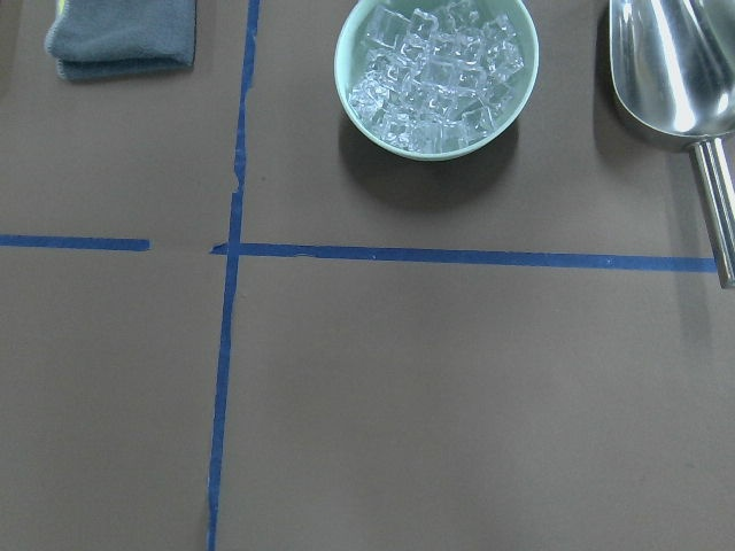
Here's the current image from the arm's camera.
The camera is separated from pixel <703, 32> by 35.9 cm.
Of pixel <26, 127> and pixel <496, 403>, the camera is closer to pixel <496, 403>.
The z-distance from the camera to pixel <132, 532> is 41.7 cm.
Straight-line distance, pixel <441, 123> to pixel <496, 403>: 20.4 cm.
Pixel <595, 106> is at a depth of 39.2 cm.
